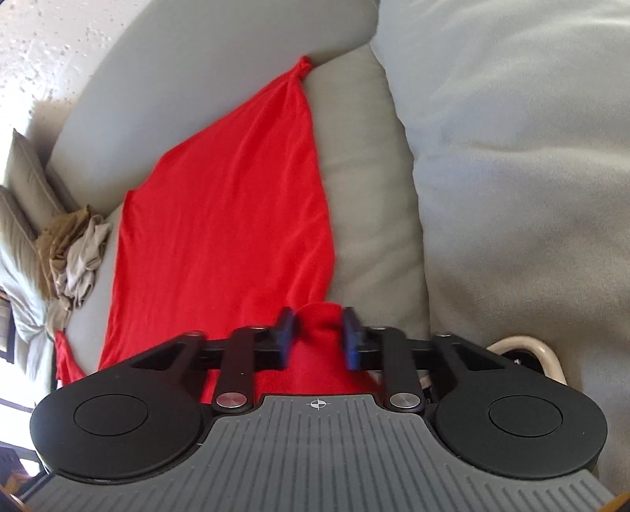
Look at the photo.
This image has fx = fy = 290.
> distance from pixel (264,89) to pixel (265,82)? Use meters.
0.012 m.
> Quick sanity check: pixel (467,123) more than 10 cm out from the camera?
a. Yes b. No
a.
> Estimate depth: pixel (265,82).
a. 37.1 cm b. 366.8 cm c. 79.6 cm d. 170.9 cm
a.
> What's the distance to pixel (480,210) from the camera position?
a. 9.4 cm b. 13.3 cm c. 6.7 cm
b.
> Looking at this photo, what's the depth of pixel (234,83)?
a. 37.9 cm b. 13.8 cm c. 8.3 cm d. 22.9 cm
a.
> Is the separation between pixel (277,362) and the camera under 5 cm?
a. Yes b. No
b.
